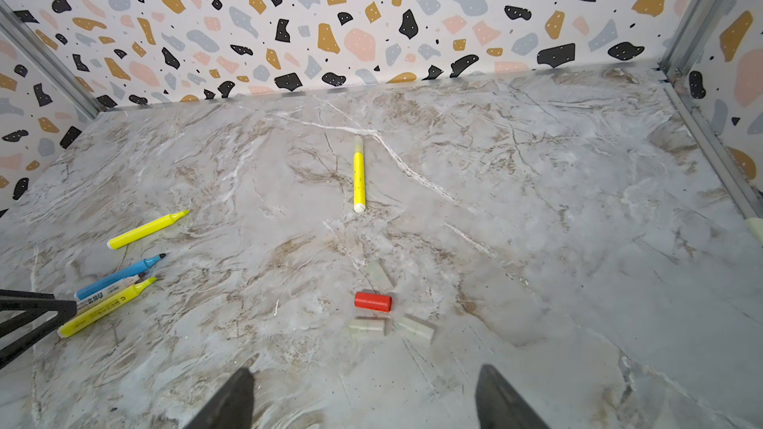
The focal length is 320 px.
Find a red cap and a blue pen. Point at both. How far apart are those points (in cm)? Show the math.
Red cap: pixel (370, 301), depth ~ 33.6 cm
Blue pen: pixel (144, 264), depth ~ 43.3 cm
Offset in the image plane ~ 30.8 cm
Depth offset = 43.3 - 33.6 = 9.7 cm
Total distance = sqrt(offset in the image plane**2 + depth offset**2) = sqrt(30.8**2 + 9.7**2) = 32.3 cm
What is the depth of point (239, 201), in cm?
48.5
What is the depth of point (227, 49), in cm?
63.0
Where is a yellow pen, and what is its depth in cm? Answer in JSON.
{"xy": [107, 305], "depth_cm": 40.4}
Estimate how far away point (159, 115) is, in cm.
69.2
